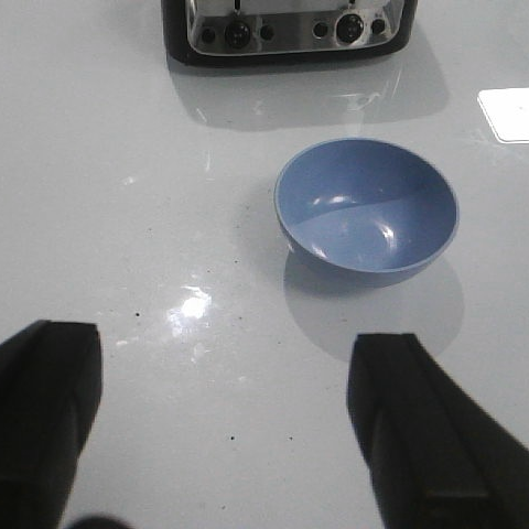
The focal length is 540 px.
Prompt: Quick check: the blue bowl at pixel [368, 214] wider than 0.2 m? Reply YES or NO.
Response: NO

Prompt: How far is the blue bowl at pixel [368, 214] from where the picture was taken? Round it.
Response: 0.46 m

